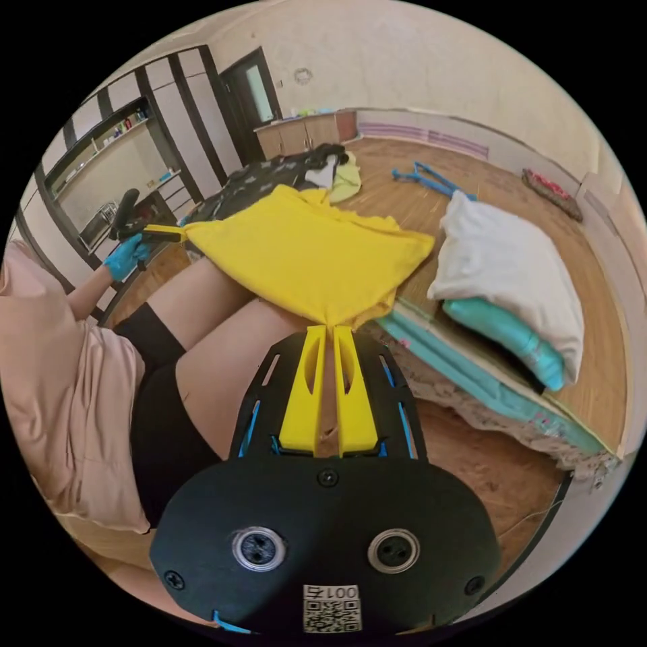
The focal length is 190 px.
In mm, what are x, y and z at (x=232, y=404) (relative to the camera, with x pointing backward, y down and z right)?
(-188, 84, -105)

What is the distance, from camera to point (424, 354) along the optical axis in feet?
0.916

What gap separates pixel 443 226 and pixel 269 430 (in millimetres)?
463

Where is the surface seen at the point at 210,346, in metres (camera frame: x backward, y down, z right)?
(-0.219, 0.023, -0.150)

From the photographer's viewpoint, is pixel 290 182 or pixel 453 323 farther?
pixel 290 182

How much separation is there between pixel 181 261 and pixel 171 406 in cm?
213.0

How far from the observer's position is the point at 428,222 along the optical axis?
41.2cm

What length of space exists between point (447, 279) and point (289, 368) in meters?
0.233

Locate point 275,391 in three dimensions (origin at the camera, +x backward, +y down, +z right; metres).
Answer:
(-0.076, 0.026, -0.021)

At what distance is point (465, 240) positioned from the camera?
0.203 meters

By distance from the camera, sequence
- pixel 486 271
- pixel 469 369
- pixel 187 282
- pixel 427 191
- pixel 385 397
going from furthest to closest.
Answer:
pixel 427 191 > pixel 187 282 > pixel 469 369 > pixel 486 271 > pixel 385 397

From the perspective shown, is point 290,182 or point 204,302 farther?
point 290,182

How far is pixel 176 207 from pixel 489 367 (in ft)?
11.078

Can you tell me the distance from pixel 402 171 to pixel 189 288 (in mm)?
947

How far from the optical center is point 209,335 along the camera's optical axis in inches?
9.51

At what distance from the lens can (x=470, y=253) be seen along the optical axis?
19.3 centimetres

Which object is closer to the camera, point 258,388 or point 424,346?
point 258,388

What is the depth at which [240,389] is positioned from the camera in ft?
0.640

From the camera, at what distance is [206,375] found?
19.5 centimetres

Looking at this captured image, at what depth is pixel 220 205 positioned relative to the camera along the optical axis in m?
0.528

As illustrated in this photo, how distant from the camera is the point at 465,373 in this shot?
0.255 m

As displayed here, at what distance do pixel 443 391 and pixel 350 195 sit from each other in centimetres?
59.5

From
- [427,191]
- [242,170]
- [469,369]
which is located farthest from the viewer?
[242,170]
